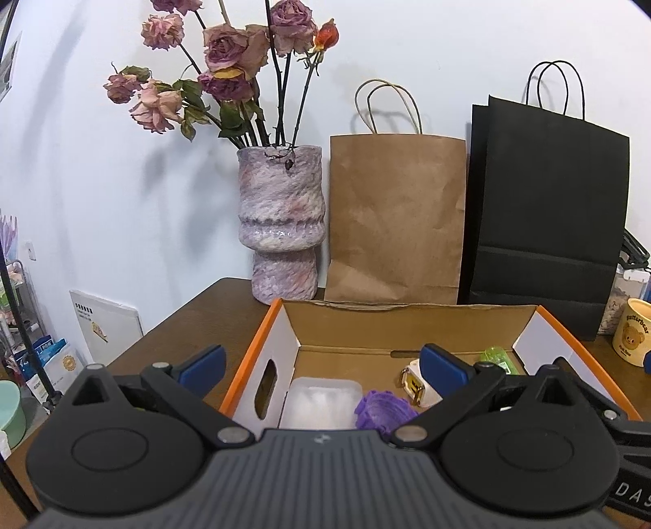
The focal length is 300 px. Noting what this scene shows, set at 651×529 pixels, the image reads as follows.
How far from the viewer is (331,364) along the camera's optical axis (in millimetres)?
339

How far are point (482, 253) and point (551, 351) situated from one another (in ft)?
0.521

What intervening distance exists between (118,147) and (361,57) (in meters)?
0.603

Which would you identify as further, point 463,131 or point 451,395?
point 463,131

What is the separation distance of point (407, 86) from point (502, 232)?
0.889 feet

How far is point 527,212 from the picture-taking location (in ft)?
1.085

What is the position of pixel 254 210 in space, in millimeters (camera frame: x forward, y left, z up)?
(409, 96, 86)

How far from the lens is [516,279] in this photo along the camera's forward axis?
14.14 inches

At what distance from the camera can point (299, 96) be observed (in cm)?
45.4

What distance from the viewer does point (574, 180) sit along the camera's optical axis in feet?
0.964

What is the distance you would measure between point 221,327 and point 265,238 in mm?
141

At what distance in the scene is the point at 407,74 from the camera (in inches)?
15.76

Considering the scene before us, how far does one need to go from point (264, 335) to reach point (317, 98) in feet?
1.291

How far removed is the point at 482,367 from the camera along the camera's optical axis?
0.312 feet

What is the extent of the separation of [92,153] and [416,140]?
2.675 feet

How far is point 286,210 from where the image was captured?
40.3cm

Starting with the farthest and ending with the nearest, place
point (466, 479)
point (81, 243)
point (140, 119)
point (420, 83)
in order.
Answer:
point (81, 243), point (420, 83), point (140, 119), point (466, 479)

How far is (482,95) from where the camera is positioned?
37.8 centimetres

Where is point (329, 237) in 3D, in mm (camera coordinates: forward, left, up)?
(513, -10, 58)

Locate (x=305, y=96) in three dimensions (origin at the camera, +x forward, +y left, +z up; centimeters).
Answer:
(45.4, 3.0, 29.7)

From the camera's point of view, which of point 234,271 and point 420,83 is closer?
point 420,83

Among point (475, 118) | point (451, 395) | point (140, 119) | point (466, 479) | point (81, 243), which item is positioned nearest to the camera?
point (466, 479)

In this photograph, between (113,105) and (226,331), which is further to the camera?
(113,105)
